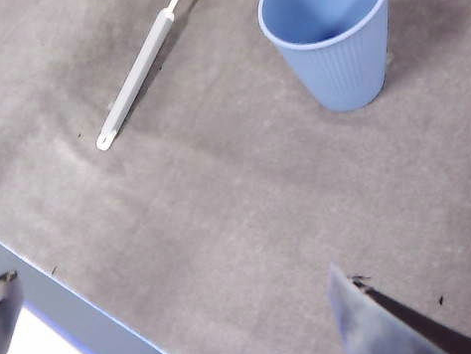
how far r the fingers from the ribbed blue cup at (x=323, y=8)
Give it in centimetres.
I estimate 30.5 cm.
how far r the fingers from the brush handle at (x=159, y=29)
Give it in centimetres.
I estimate 41.8 cm.
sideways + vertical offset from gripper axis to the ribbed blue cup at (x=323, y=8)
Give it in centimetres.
It's 11.0 cm to the right and 8.2 cm up.
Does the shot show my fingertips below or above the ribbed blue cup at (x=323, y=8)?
The fingertips appear below the ribbed blue cup at (x=323, y=8) in the shot.
